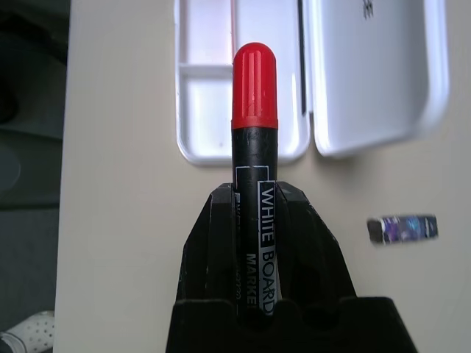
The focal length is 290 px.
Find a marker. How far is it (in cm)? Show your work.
Pixel: (254, 81)
Edge pixels: (255, 43), (255, 313)
Span in the image = 313 − 43 = 270 px
True span ≈ 10.2 cm
Depth = focal length × true span ÷ span in the image = 290 × 10.2 ÷ 270 = 11.0 cm
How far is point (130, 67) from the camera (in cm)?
19.8
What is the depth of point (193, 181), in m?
0.196
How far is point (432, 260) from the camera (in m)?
0.205
